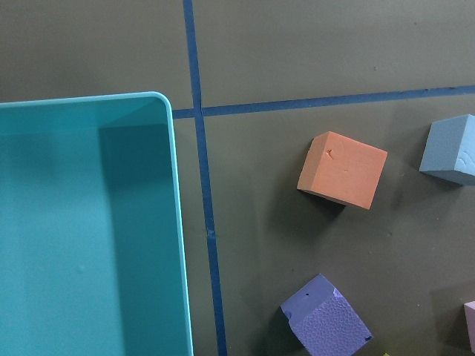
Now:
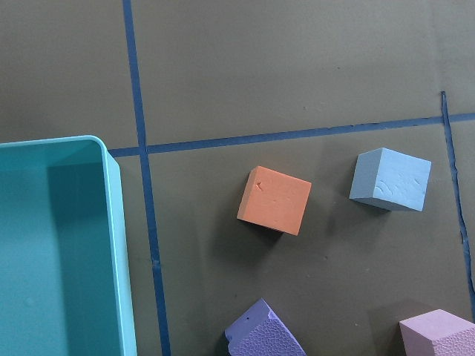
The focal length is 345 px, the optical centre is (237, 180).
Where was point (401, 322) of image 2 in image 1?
[466, 304]
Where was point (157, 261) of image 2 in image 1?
[212, 231]
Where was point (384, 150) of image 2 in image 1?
[469, 117]
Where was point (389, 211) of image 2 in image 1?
[462, 185]
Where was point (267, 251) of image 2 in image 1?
[328, 225]
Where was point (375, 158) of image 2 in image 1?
[458, 126]
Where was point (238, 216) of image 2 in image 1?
[299, 187]
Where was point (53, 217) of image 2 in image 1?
[104, 182]
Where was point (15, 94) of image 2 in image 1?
[62, 48]
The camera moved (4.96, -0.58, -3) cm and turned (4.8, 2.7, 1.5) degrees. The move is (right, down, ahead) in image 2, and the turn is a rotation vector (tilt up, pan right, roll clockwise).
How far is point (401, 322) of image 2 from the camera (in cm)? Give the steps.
Same point in image 1: (466, 304)
Lens distortion: small
With the camera's turn undone = (466, 304) rotated by (-4.8, -2.7, -1.5) degrees = (454, 327)
Shift in x = 454 - 401 = 53 px
Pixels from centre = 454 - 237 = 217 px
Depth = (focal length * move right - pixels from centre * move ahead) / shift = (345 * 4.96 - 217 * (-3)) / 53 = (1711.2 - (-651)) / 53 = 2362.2 / 53 = 44.6 cm
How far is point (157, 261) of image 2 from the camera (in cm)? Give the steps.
Same point in image 1: (212, 231)
Lens distortion: small
With the camera's turn undone = (212, 231) rotated by (-4.8, -2.7, -1.5) degrees = (197, 262)
Shift in x = 197 - 157 = 40 px
Pixels from centre = 197 - 237 = -40 px
Depth = (focal length * move right - pixels from centre * move ahead) / shift = (345 * 4.96 - (-40) * (-3)) / 40 = (1711.2 - 120) / 40 = 1591.2 / 40 = 39.8 cm
